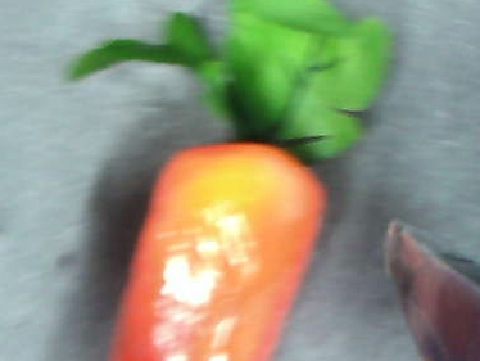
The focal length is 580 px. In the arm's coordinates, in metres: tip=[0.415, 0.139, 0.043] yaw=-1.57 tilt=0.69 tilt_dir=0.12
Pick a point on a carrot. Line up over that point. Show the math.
Carrot: pixel (216, 256)
Spot straight below the gripper: (191, 238)
Offset right in the picture ≈ 0.006 m
Offset up in the picture ≈ -0.005 m
Picture right, in the arm's axes = (cos(yaw), sin(yaw)) = (cos(-1.57), sin(-1.57)) = (0.001, -1.000)
Picture up, in the arm's axes = (-sin(yaw), cos(yaw)) = (1.000, 0.001)
Move = offset right × picture right + offset up × picture up = 0.006 × (0.001, -1.000) + (-0.005) × (1.000, 0.001) = (-0.005, -0.006) m
Goal = tip + move = (0.415, 0.139) + (-0.005, -0.006) = (0.410, 0.133) m
Length of the move = √((-0.005)² + (-0.006)²) = 0.008 m
Lined up already (within 0.02 m)? 0.008 < 0.02, so yes
